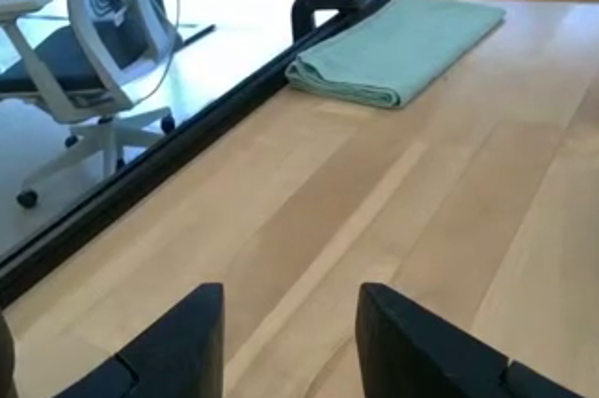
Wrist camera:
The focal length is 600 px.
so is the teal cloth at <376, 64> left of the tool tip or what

No.

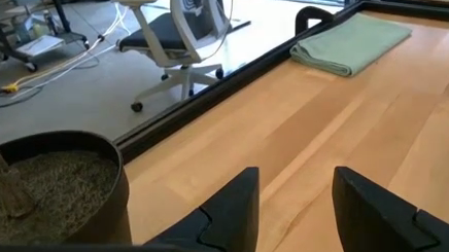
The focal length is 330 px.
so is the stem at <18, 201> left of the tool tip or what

Yes.

